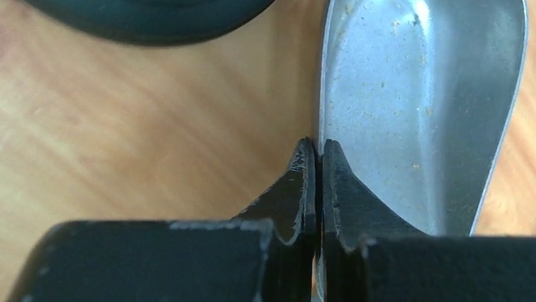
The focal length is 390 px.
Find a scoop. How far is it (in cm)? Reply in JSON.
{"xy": [424, 48], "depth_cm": 16.8}
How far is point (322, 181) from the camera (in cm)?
11.0
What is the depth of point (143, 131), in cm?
12.7
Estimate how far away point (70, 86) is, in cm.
11.6
